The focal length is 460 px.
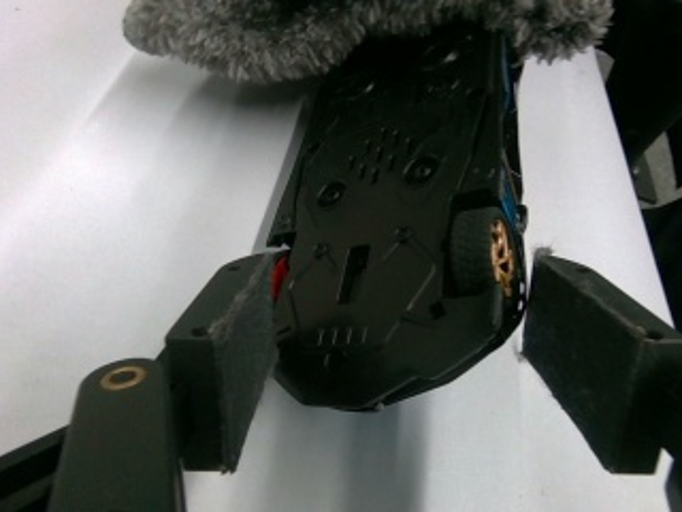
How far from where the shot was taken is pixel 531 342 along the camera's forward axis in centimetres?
9.6

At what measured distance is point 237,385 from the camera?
75 millimetres

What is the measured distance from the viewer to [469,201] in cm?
9.1

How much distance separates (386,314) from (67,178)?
0.115 m

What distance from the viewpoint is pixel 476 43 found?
0.113 meters

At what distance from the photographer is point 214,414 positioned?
7.0cm

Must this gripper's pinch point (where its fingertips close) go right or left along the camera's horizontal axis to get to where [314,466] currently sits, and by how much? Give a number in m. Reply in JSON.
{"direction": "left", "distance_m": 0.021}

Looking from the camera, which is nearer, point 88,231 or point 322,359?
point 322,359

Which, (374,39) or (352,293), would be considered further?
(374,39)

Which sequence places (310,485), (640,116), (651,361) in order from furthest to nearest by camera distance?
(640,116), (310,485), (651,361)

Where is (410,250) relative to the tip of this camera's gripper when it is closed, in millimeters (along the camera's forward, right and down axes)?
(-21, -1, -9)

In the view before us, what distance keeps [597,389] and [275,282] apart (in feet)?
0.238

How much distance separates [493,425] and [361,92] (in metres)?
0.107

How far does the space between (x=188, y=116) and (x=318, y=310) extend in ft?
0.356

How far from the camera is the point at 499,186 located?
87 mm

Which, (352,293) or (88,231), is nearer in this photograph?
(352,293)

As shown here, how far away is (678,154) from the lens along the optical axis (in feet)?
3.419

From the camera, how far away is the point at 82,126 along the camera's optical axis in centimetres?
15.8

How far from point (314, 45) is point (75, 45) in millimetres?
98

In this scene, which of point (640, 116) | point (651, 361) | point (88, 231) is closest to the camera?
point (651, 361)

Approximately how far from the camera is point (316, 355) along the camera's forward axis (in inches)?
3.72

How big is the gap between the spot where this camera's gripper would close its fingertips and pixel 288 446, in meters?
0.051

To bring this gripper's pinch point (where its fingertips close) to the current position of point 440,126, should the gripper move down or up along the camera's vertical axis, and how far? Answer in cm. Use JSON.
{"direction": "up", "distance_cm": 3.6}

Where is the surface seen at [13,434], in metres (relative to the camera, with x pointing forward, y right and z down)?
(0.109, -0.075, 0.041)

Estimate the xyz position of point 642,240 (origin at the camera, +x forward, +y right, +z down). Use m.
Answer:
(0.197, 0.133, -0.007)

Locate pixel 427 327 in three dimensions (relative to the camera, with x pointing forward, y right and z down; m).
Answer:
(0.083, 0.016, 0.013)

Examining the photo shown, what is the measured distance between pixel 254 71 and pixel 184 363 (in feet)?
0.353
